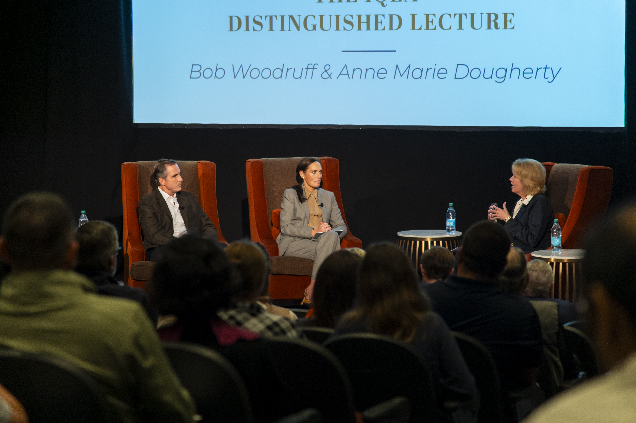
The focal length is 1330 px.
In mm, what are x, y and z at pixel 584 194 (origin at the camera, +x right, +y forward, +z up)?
(1893, 9469, 118)

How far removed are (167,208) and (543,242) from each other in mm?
2681

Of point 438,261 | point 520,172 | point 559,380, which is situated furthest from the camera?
point 520,172

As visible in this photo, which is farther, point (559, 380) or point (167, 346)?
point (559, 380)

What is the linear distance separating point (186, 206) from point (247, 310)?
6502 mm

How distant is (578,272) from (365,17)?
333 centimetres

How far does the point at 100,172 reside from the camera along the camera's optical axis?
11.4 m

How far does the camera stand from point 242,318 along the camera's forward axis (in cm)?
329

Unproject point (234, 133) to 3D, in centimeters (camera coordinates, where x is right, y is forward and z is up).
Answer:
(-74, 1167, 68)

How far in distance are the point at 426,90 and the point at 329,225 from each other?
5.99ft

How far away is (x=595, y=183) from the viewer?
9516mm

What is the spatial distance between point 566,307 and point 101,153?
21.8ft

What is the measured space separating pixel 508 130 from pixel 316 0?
1.95m

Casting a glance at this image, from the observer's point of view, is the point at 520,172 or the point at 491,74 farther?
the point at 491,74

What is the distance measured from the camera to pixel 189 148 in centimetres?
1177

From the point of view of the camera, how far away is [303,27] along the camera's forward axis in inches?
442

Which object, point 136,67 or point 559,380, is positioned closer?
point 559,380

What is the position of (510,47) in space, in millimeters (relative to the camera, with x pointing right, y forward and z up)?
(1583, 10961, 1348)

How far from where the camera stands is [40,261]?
2426 millimetres

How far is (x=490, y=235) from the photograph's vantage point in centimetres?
414

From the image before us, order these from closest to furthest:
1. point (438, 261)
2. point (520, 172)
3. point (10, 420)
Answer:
point (10, 420) → point (438, 261) → point (520, 172)

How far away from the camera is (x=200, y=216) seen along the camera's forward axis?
9.91 meters

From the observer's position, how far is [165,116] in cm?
1159
